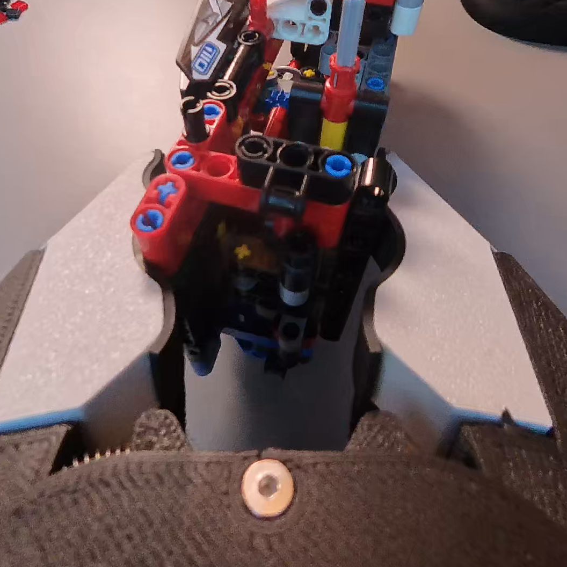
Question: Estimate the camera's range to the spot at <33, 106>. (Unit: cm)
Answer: approx. 22.8 cm

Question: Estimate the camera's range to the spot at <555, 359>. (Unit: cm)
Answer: approx. 7.5 cm

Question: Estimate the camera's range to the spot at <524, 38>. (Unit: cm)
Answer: approx. 28.6 cm

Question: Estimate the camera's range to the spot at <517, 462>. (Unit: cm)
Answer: approx. 6.4 cm

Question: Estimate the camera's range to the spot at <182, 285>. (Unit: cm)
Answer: approx. 9.9 cm

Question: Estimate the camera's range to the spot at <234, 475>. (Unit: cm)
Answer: approx. 5.7 cm

